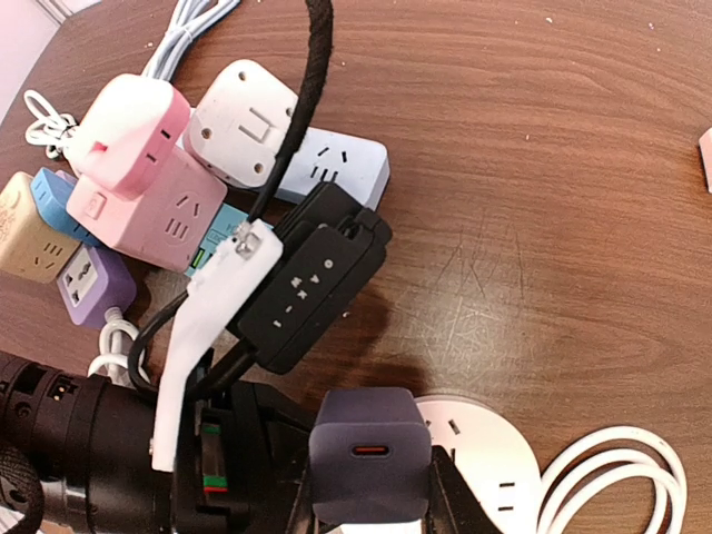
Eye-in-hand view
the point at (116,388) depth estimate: 4.2 in.
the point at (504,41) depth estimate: 9.7 in.
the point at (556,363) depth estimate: 7.3 in.
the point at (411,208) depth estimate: 8.8 in.
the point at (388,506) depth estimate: 3.0 in.
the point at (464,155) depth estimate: 8.9 in.
